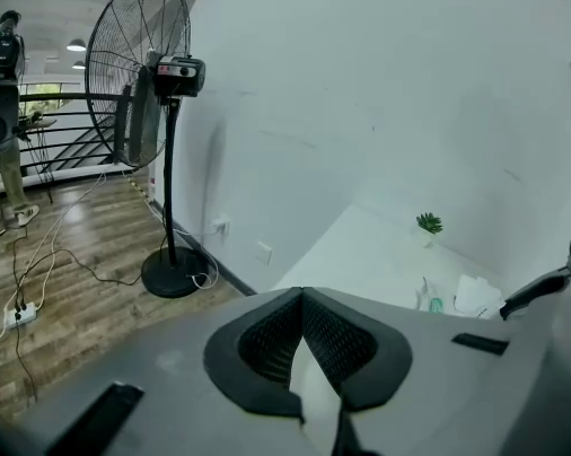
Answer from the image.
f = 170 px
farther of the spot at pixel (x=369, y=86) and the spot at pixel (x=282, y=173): The spot at pixel (x=282, y=173)
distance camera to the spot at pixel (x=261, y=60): 51 centimetres
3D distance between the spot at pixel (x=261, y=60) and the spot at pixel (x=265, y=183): 54 centimetres
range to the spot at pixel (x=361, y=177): 49 centimetres
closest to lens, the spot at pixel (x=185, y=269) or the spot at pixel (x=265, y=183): The spot at pixel (x=265, y=183)
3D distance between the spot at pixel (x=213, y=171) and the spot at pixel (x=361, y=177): 72 centimetres
